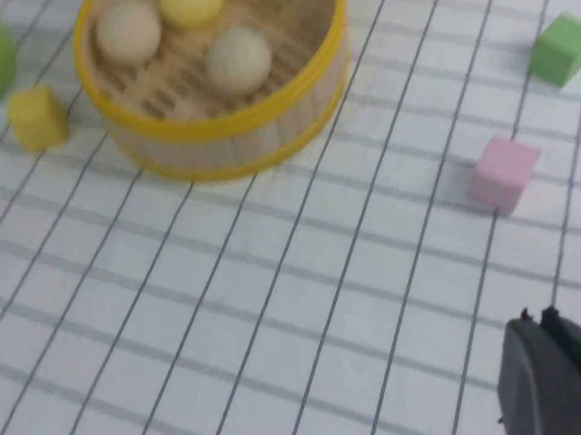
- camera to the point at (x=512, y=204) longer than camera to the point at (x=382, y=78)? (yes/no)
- no
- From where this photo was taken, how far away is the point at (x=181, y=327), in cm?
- approx. 41.1 cm
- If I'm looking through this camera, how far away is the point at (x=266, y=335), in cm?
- approx. 39.4 cm
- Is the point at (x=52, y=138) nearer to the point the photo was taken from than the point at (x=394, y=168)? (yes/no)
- no
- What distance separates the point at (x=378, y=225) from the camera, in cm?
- approx. 41.6 cm
